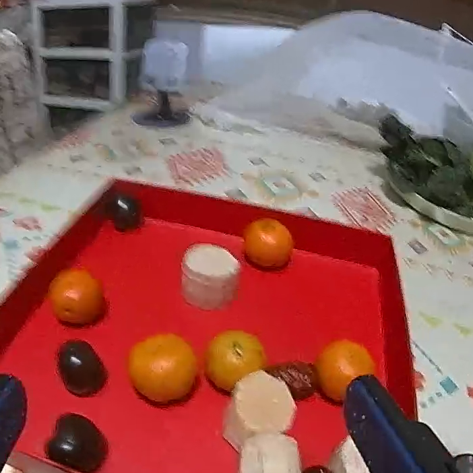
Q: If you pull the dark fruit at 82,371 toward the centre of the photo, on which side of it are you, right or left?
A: right
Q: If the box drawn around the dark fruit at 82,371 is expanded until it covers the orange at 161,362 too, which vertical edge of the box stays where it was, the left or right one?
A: left
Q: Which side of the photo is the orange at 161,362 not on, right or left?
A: right
